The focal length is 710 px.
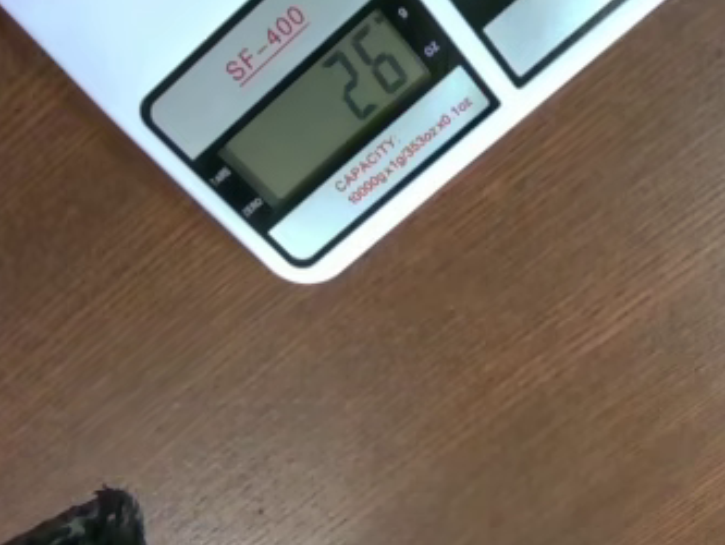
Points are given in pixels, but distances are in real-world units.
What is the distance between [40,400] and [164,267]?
2.27 inches

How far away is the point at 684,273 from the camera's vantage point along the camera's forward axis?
19.9 cm

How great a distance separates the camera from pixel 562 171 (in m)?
0.194

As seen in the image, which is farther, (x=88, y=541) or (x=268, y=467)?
(x=268, y=467)

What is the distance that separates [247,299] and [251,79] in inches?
2.59

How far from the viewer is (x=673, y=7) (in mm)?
180

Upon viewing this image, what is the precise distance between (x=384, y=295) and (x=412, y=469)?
5.9 centimetres

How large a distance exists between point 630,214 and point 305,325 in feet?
0.329

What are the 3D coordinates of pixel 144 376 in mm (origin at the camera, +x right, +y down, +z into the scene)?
(-63, 31, 223)

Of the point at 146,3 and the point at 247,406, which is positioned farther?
the point at 247,406

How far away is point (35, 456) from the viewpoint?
23.3 centimetres

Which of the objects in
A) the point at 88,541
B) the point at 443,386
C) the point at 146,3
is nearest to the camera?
the point at 88,541

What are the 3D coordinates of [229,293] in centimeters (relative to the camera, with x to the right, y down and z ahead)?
(-3.7, 0.6, 21.3)

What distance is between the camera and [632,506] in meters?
0.222

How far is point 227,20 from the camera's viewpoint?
17.1 cm

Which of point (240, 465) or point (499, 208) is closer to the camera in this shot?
point (499, 208)

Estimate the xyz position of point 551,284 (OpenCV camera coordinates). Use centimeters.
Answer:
(5.6, 0.3, 20.4)

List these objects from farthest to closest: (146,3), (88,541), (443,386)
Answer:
(443,386) > (146,3) > (88,541)

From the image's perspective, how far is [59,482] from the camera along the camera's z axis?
0.235 metres

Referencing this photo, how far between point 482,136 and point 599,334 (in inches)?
2.86

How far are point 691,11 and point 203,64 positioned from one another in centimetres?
12.6

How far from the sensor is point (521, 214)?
7.82 inches

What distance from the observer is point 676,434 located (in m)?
0.213
